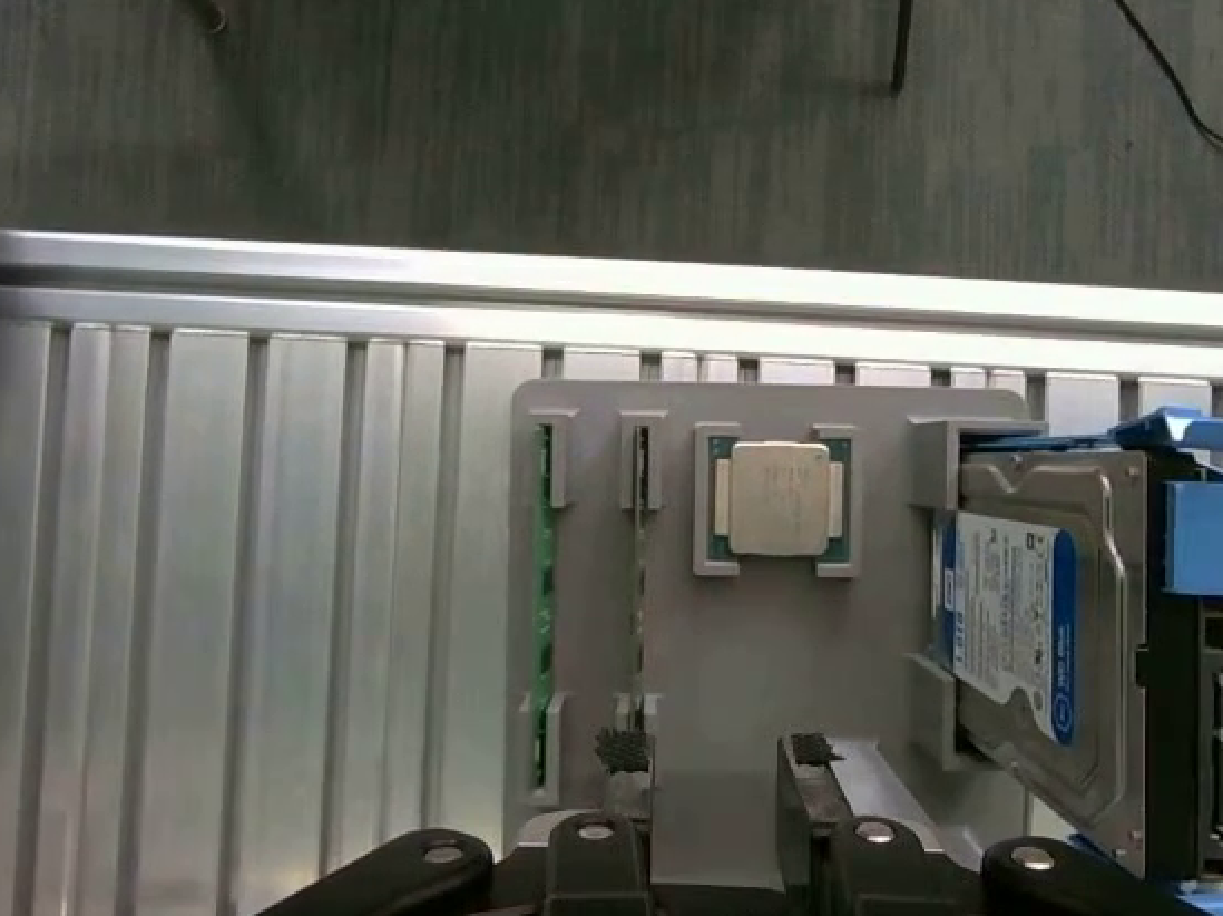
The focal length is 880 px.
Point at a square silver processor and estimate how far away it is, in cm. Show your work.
Pixel: (776, 493)
Opposite edges: (716, 499), (840, 499)
Size in the image = 840 - 716 = 124 px
Physical size ~ 4.8 cm
Depth = focal length * physical size / size in the image = 880 * 4.8 / 124 = 34.1 cm
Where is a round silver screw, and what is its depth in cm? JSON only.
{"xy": [1034, 856], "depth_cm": 9.6}
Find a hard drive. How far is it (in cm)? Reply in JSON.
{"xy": [1088, 671], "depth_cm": 22.6}
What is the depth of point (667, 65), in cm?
120.7
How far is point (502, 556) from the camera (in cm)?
35.2
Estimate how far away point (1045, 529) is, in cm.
25.2
